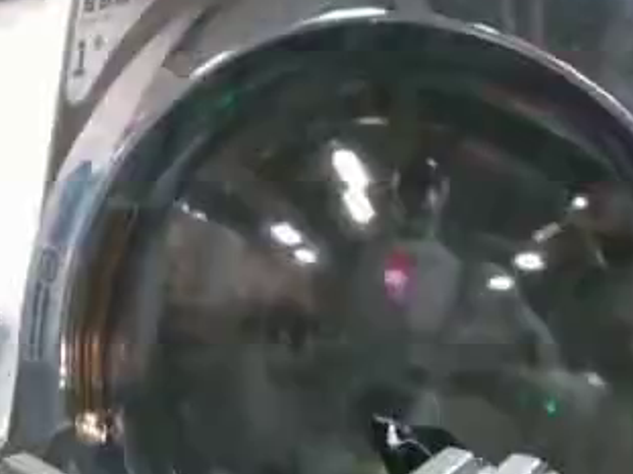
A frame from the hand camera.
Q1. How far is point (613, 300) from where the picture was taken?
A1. About 33.3 centimeters

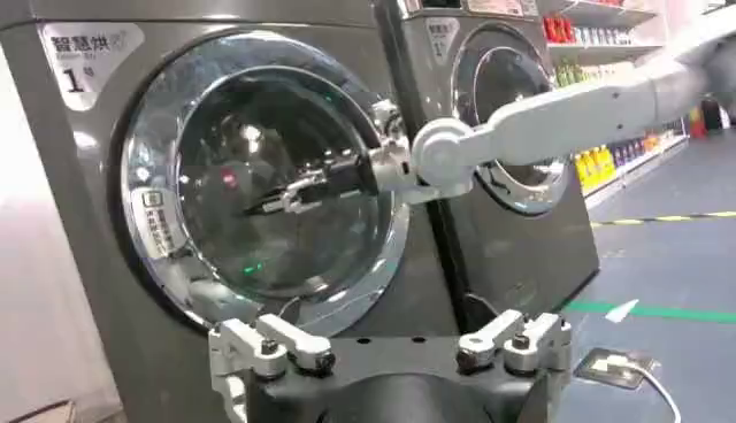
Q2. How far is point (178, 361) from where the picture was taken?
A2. About 56.5 centimeters

